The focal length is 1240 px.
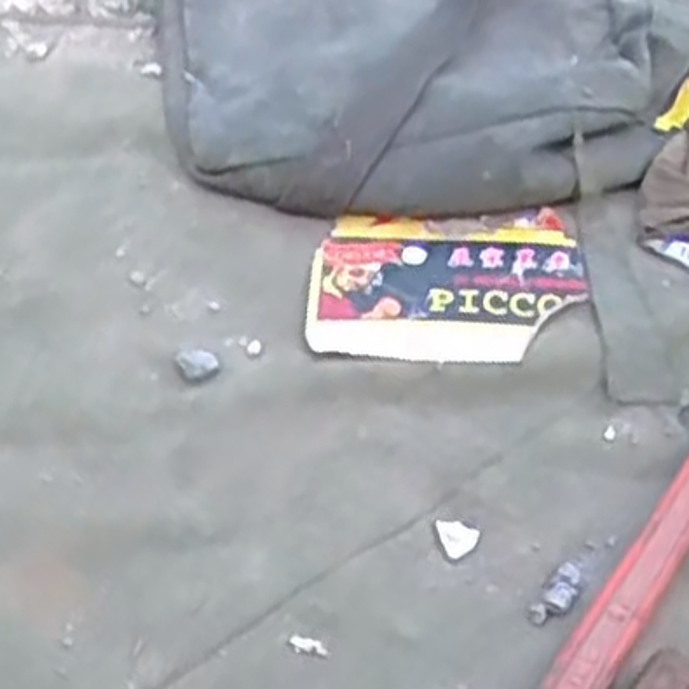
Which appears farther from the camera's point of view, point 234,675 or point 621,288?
point 621,288

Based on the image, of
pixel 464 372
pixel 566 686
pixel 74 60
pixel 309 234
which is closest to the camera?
pixel 566 686

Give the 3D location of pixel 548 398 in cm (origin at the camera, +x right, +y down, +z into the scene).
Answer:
(11.6, 3.1, 70.0)

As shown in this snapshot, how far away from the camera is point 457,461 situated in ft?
2.256

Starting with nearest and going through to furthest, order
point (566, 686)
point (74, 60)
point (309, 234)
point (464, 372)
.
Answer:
point (566, 686), point (464, 372), point (309, 234), point (74, 60)

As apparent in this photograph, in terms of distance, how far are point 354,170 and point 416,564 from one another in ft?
0.810

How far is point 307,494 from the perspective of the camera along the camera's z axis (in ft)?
2.248

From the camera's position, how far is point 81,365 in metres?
0.722

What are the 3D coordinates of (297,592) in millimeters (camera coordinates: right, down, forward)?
(-25, 131, 647)

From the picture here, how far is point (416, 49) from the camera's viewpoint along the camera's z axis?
2.675 ft

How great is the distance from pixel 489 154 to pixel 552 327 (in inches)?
4.49

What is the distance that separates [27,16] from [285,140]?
0.258 meters

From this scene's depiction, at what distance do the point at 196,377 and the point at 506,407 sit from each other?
0.178 metres

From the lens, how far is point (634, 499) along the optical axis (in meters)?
0.670

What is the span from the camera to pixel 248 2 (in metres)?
0.885

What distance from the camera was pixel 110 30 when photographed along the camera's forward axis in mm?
898

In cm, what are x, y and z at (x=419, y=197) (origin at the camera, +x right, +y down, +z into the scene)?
(4.6, -8.9, 76.6)

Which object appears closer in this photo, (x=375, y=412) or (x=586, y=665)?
(x=586, y=665)

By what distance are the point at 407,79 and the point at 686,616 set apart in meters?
0.373

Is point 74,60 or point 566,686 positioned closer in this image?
point 566,686

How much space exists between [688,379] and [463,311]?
0.449ft

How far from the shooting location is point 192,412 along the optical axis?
0.703 meters

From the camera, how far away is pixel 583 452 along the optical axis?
684 millimetres
